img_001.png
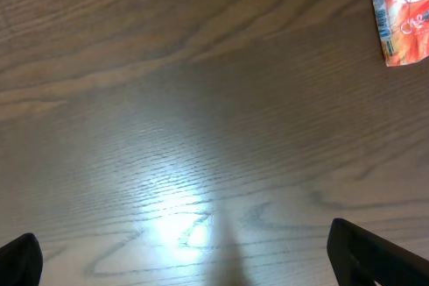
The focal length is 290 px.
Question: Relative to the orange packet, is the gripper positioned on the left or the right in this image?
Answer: Left.

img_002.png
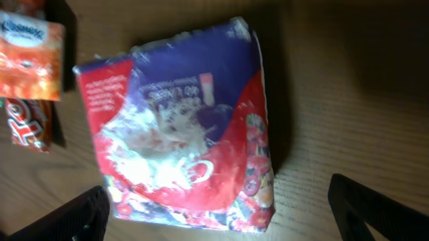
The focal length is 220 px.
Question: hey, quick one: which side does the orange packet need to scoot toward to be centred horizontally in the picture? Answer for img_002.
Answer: Right.

